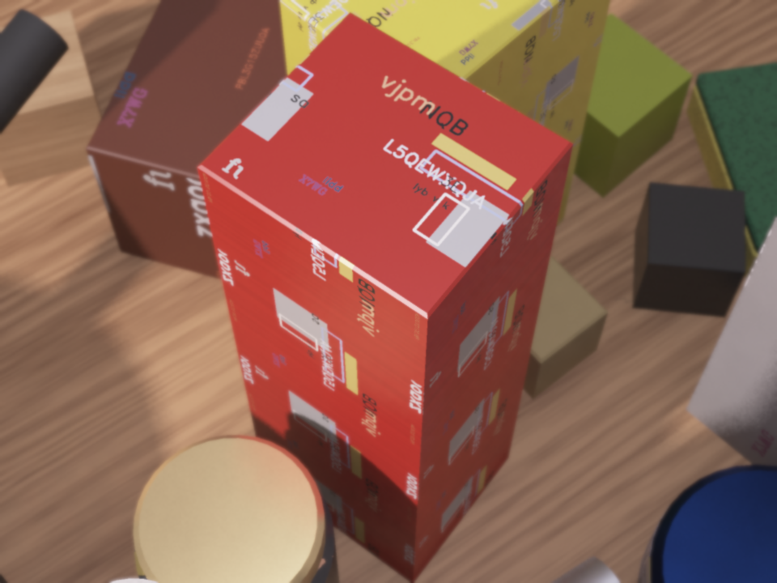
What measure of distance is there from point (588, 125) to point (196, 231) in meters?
0.166

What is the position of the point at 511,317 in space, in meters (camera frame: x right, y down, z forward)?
(0.036, 0.008, 0.397)

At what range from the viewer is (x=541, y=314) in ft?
1.719

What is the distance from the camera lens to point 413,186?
13.36 inches

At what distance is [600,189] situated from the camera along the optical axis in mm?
588

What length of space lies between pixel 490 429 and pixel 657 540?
0.075 metres

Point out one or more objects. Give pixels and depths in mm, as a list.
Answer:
- cube (689, 249): 534 mm
- box (385, 280): 326 mm

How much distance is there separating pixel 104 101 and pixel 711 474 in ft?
1.026

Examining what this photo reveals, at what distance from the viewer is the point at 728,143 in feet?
1.877

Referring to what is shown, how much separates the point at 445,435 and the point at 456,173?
0.330ft

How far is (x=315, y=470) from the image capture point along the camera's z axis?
1.567 ft

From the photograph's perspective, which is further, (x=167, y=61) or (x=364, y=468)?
(x=167, y=61)

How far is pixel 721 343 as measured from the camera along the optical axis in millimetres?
489

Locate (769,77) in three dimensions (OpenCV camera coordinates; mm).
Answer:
(164, -92, 589)

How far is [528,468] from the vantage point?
0.531 metres

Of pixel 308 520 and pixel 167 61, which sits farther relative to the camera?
pixel 167 61

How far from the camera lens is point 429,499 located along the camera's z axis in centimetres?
44.4
